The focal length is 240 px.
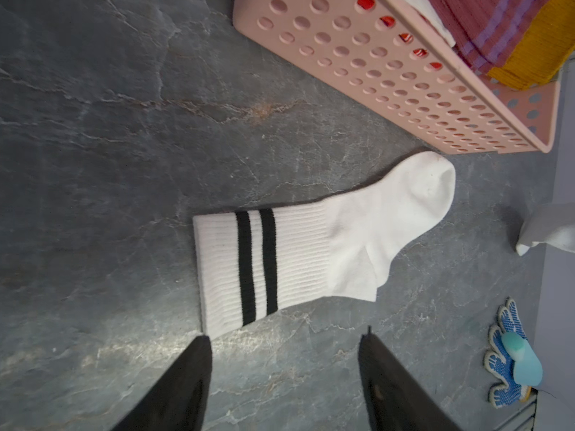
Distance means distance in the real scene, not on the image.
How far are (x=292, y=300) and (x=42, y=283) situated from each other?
0.142 meters

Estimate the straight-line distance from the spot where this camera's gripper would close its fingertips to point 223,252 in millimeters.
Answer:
71

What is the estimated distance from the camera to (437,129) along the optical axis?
22.3 cm

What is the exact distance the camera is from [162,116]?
13.2cm

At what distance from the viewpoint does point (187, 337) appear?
148 mm

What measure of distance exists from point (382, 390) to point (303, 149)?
5.74 inches

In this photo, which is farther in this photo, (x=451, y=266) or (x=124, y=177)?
(x=451, y=266)

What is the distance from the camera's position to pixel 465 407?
36.2cm

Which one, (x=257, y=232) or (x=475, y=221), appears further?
(x=475, y=221)

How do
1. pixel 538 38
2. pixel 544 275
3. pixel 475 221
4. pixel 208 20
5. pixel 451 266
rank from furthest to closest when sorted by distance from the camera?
1. pixel 544 275
2. pixel 475 221
3. pixel 451 266
4. pixel 538 38
5. pixel 208 20

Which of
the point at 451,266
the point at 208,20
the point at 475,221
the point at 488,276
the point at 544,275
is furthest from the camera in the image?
the point at 544,275

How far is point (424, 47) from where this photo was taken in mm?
130

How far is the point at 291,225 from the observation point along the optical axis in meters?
0.178

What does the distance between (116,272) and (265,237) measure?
8.6cm

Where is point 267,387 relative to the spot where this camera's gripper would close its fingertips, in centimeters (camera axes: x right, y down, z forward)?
(-1.2, 7.0, 8.4)

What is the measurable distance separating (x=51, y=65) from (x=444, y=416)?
0.190 metres

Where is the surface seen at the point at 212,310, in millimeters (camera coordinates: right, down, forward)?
(-46, 54, 147)

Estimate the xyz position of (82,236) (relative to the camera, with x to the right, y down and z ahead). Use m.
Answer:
(-0.102, 0.010, 0.117)

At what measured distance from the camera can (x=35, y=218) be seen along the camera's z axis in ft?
0.353

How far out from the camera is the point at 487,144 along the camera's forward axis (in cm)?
23.7

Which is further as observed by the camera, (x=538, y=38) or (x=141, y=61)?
(x=538, y=38)

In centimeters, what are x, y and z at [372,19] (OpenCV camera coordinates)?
(4.1, -9.0, 11.9)

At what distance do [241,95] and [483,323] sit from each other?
1.484 ft

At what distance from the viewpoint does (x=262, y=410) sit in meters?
0.179

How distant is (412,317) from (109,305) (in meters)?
0.284

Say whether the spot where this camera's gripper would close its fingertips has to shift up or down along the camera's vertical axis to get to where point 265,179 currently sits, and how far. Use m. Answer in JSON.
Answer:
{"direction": "up", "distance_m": 0.073}

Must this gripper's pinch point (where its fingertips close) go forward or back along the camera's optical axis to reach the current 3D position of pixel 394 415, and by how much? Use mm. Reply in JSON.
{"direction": "back", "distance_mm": 25}
